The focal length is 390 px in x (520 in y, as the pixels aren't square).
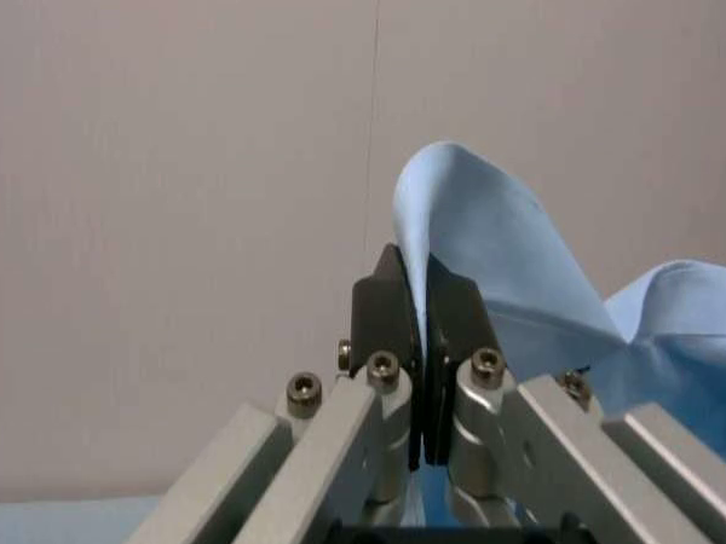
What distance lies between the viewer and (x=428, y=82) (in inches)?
22.72

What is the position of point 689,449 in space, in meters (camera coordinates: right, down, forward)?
(0.056, 0.023, 0.066)

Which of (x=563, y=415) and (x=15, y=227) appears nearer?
(x=563, y=415)

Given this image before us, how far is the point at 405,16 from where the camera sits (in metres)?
0.555

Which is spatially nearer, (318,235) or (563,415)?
(563,415)

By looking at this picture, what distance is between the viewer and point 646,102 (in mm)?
635

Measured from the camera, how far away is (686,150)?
0.663 metres

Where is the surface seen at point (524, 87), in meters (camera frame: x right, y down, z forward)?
(0.250, -0.214, 0.600)

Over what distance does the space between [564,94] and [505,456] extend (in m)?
0.648

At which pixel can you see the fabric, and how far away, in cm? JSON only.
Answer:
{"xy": [494, 259], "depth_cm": 14.7}

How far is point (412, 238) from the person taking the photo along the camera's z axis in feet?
0.400

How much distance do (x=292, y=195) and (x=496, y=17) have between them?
1.181 feet

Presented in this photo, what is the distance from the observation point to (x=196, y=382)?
601 millimetres

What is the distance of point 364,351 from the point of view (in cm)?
9.8

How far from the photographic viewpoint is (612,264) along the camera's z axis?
682 millimetres

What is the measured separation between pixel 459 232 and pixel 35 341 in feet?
2.128

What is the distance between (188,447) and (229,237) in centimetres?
26.1
